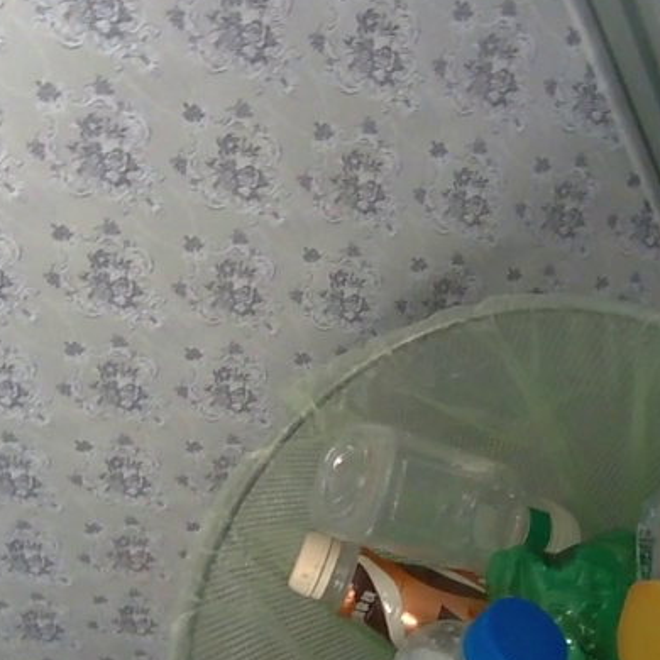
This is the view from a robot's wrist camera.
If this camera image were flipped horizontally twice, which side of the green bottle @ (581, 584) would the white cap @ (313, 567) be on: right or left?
Left.
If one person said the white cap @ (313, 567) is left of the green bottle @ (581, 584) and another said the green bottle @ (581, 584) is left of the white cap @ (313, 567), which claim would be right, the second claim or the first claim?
The first claim.
